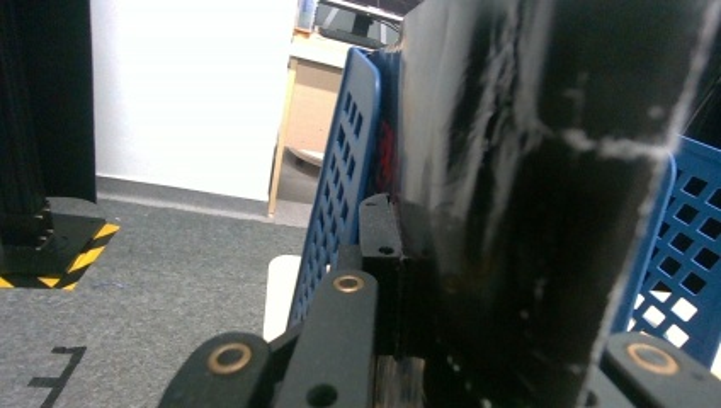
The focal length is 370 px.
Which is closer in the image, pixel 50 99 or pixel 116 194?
pixel 50 99

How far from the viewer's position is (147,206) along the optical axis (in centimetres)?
144.3

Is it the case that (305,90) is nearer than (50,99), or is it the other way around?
(50,99)

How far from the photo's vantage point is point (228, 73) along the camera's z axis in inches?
50.88

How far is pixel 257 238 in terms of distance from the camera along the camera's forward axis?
4.749 ft

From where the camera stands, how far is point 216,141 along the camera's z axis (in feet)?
4.652

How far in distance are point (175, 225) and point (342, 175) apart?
1.389 m

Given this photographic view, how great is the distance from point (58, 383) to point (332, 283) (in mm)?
1083

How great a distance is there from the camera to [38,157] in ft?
3.417

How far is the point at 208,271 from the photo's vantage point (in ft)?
4.029

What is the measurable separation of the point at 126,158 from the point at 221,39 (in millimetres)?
600

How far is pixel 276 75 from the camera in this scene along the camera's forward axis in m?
1.319

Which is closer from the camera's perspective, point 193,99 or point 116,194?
point 193,99

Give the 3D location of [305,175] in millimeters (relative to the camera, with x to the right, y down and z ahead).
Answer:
(-307, -154, 2015)

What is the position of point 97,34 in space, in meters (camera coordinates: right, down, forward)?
(-0.852, -0.547, 1.180)

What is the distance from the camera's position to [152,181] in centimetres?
147.0

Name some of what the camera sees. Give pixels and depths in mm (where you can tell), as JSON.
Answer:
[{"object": "dark magazine", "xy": [529, 194]}, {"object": "perforated blue wall", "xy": [346, 170], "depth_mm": 184}]

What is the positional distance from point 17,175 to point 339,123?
1.206m
